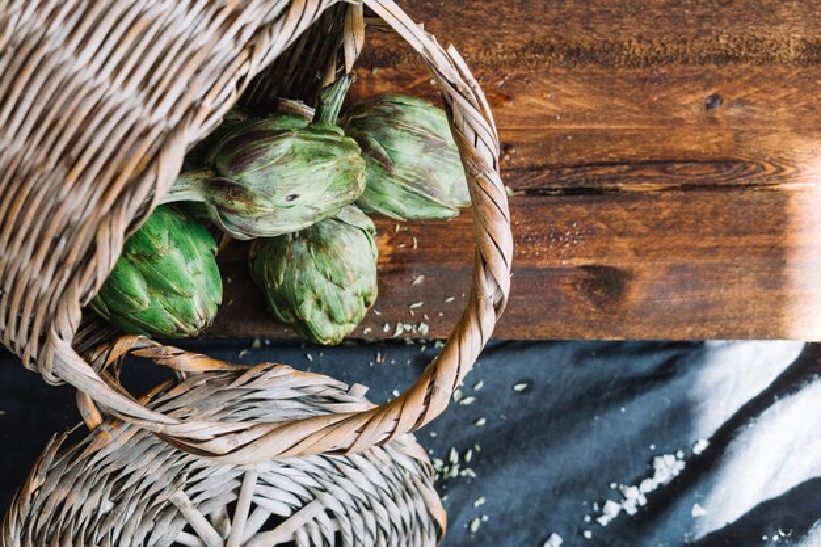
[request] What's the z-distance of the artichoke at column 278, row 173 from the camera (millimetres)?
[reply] 903 millimetres.
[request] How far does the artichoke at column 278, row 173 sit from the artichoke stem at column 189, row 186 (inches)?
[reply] 2.5 inches.
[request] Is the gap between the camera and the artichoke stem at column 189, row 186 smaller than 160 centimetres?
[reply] Yes.
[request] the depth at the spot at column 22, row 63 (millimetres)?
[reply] 799 millimetres.
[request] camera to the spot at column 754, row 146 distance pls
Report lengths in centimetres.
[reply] 112.0 centimetres.
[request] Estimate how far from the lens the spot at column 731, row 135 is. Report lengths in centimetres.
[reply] 111.8 centimetres.
